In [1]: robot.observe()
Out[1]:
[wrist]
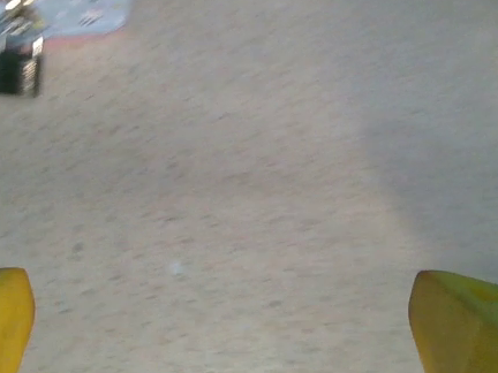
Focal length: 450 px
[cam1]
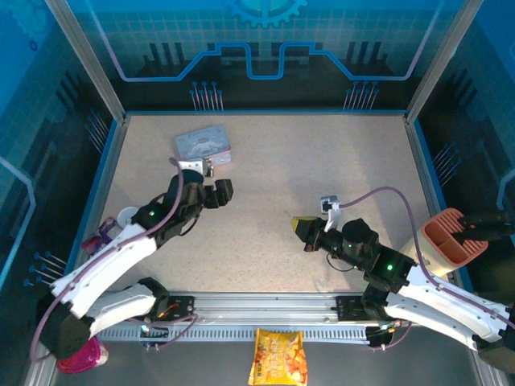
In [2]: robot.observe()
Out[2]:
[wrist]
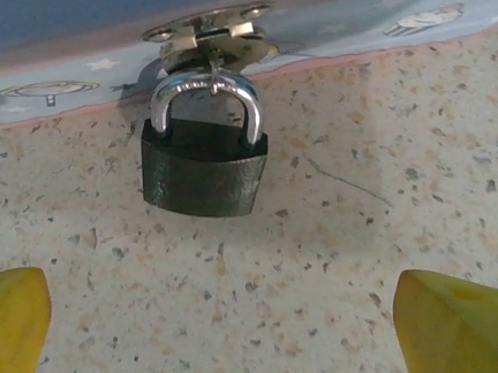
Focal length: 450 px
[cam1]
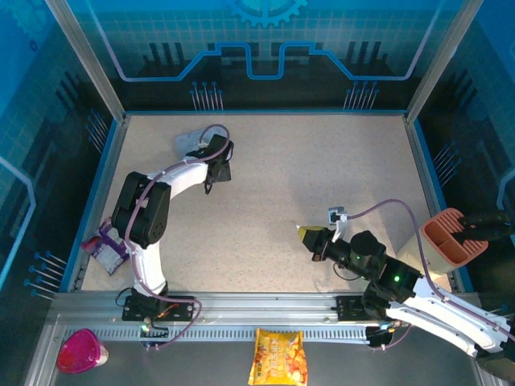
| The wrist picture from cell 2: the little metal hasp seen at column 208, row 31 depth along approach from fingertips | 1cm |
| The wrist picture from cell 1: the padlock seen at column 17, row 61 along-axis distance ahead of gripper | 21cm |
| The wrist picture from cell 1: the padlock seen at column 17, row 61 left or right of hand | Left |
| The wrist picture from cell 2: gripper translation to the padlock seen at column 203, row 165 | Left: 0cm / up: 1cm / forward: 3cm |
